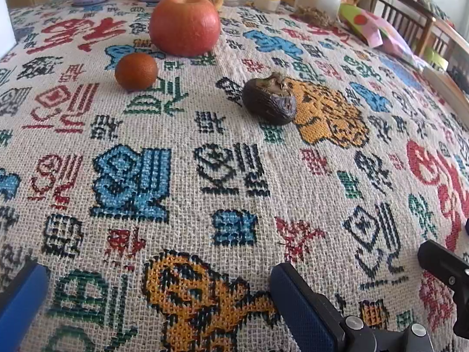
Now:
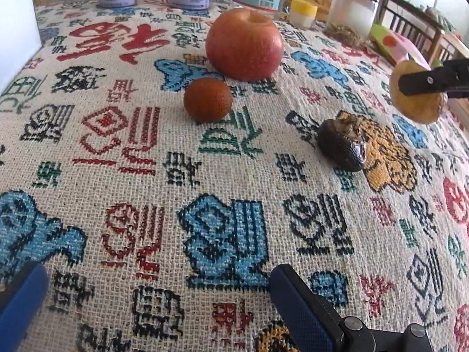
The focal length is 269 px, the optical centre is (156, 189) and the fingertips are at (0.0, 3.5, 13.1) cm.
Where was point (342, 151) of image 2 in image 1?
[262, 104]
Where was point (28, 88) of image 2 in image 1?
[0, 78]
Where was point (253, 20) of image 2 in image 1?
[188, 1]
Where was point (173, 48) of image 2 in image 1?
[126, 35]
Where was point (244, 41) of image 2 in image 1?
[176, 19]
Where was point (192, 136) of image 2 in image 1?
[121, 102]
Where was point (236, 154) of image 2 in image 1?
[156, 113]
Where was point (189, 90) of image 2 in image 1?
[118, 64]
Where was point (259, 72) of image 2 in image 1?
[195, 46]
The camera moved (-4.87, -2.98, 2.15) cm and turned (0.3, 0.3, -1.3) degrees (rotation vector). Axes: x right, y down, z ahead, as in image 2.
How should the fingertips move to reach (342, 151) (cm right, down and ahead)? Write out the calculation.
Match in image 1: (262, 104)
Lens distortion: too large to triangulate
Depth ~ 14.2 cm
Right of the camera ~ 12.0 cm
Down from the camera ~ -2.4 cm
From the fingertips = (right, down, depth) - fingertips = (12.0, -2.4, 14.2) - (0.0, 3.5, 13.1) = (12.0, -5.9, 1.1) cm
Between the fingers? no
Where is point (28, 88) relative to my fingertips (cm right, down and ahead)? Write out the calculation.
Match in image 1: (0, 78)
Lens distortion: too large to triangulate
Depth ~ 20.7 cm
Right of the camera ~ -11.3 cm
Down from the camera ~ -8.9 cm
From the fingertips = (right, down, depth) - fingertips = (-11.3, -8.9, 20.7) - (0.0, 3.5, 13.1) = (-11.3, -12.4, 7.6) cm
Between the fingers? no
